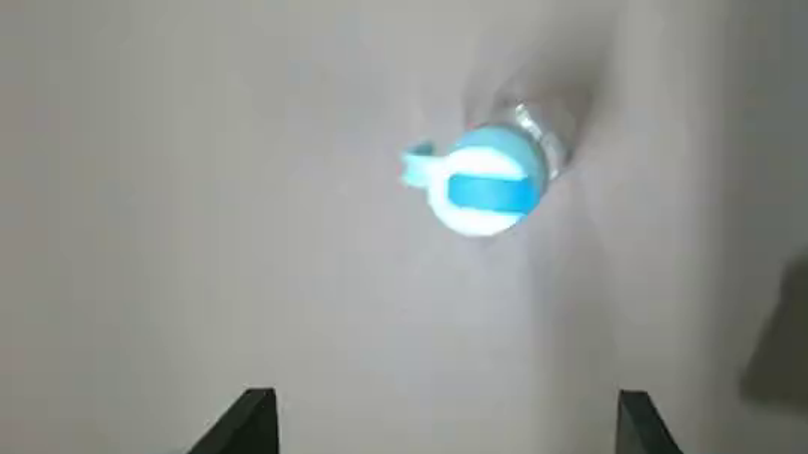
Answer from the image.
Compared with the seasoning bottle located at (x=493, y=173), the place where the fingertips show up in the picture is lower.
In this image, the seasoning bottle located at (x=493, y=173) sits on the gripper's right.
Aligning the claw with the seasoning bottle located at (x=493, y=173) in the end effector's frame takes 1.2 centimeters right and 5.0 centimeters up.
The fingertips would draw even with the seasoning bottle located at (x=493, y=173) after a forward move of 19.2 centimeters.
